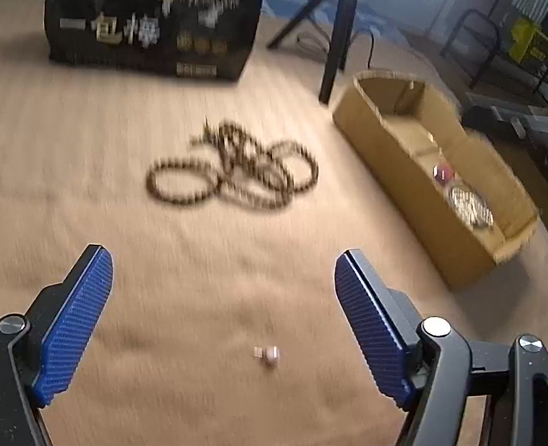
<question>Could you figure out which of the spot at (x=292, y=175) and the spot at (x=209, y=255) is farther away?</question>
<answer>the spot at (x=292, y=175)</answer>
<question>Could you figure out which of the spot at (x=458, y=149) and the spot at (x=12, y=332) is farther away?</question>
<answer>the spot at (x=458, y=149)</answer>
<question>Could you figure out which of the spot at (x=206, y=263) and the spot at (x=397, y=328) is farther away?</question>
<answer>the spot at (x=206, y=263)</answer>
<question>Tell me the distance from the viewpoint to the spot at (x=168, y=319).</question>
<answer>approximately 0.231 m</answer>
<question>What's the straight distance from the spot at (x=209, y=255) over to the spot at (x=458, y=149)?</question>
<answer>approximately 0.373 m</answer>
